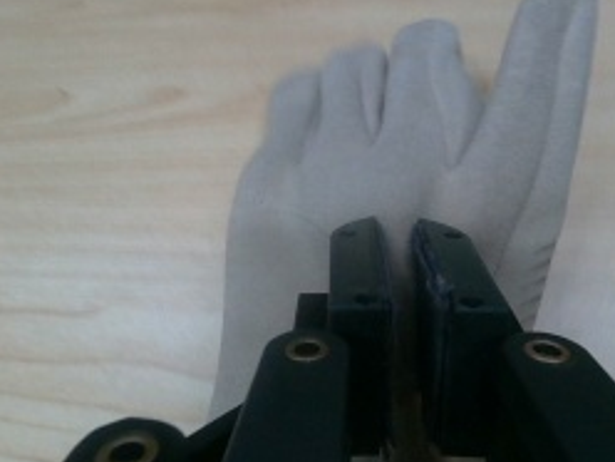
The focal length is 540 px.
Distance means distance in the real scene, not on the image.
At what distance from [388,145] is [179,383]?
3.69 inches

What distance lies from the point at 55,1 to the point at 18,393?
198 mm

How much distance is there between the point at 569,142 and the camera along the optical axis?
13.8 cm

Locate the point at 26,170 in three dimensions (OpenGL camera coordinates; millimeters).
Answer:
(-104, 22, -205)

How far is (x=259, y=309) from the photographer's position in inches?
5.83

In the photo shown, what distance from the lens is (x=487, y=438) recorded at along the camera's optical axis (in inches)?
3.02

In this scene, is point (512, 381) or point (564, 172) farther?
point (564, 172)

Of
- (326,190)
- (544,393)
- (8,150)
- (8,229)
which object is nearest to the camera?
(544,393)

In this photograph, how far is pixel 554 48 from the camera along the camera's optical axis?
0.433 ft

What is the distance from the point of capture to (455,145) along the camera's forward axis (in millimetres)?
163

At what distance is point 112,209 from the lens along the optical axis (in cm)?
18.8

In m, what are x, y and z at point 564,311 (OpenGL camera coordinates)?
(0.068, -0.021, -0.139)

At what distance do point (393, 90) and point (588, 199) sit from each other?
0.237 ft

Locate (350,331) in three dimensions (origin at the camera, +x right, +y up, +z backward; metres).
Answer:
(0.007, -0.015, -0.079)

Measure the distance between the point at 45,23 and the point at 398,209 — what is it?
0.20m

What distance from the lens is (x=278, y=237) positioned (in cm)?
16.4

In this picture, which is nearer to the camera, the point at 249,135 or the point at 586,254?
the point at 586,254

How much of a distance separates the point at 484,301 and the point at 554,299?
0.08 metres

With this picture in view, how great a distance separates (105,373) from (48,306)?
3.3 centimetres

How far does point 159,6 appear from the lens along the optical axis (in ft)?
0.83

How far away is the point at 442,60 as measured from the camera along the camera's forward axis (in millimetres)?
187

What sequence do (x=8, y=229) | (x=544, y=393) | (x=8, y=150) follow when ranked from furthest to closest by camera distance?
(x=8, y=150)
(x=8, y=229)
(x=544, y=393)

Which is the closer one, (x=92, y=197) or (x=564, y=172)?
(x=564, y=172)
